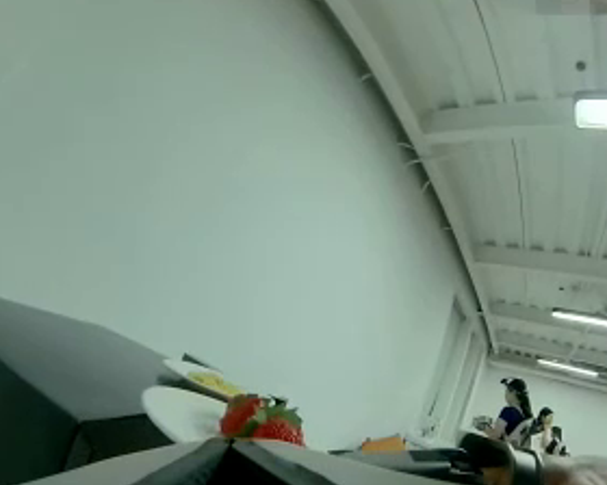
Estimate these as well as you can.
Checking the surface at (324,278) against the surface at (70,226), the one with less depth is the surface at (70,226).
For the surface at (491,330) versus the surface at (79,202), closer to the camera is the surface at (79,202).
The vector from the surface at (491,330) to the surface at (324,278) has a length of 411.2 cm.
Between the surface at (53,267) and the surface at (111,228), the nearer to the camera turns out to be the surface at (53,267).
The surface at (176,349) has a depth from the camera of 99.0 cm.
